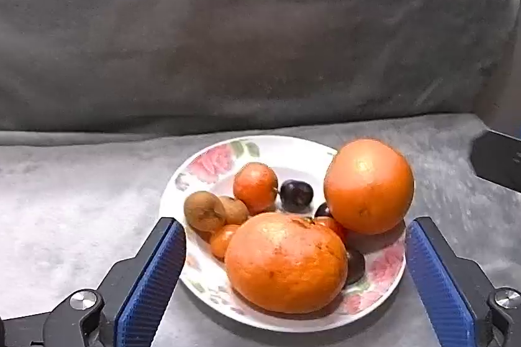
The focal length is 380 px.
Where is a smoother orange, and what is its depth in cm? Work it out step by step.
Location: (366, 182)
Opposite edges: (349, 230), (388, 146)
Apparent span = √((388 - 349)² + (230 - 146)²) = 93 px
True span ≈ 6.4 cm
Distance from the camera = focal length · true span / apparent span = 380 · 6.4 / 93 = 26.2 cm
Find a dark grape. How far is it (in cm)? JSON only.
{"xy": [297, 193], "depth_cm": 29.6}
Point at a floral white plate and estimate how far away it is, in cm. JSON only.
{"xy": [301, 159], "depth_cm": 32.9}
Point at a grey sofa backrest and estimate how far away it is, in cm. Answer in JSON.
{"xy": [101, 19], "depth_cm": 27.0}
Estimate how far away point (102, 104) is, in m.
0.316
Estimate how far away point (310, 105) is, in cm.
41.0
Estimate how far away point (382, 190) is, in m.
0.238
